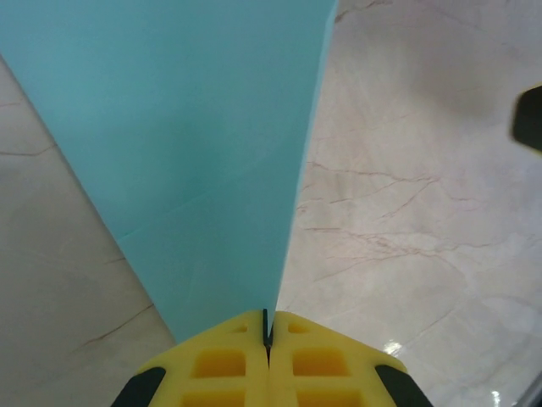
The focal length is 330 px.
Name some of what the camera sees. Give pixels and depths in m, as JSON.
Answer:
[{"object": "paper plane", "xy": [212, 145], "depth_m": 0.101}, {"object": "pale marbled worktop", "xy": [423, 211], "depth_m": 0.157}]

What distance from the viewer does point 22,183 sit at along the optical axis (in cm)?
7.8

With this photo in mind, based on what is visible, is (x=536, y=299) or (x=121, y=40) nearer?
(x=121, y=40)

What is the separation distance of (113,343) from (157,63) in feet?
0.254

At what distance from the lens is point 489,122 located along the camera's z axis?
18.5cm

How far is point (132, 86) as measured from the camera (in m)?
0.087

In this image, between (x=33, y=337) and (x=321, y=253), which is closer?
(x=33, y=337)

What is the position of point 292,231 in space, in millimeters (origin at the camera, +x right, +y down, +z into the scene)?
(9, 9, 118)

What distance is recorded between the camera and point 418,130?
0.153 meters

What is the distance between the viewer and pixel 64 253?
82 mm

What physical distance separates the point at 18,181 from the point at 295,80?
0.088 meters

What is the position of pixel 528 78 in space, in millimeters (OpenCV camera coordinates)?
(164, -79, 206)

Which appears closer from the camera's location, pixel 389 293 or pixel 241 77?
pixel 241 77

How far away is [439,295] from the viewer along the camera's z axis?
16.5 centimetres

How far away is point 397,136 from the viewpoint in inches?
5.71

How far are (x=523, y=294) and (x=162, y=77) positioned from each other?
0.818 ft

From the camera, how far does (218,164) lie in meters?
0.102

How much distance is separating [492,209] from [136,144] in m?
0.194
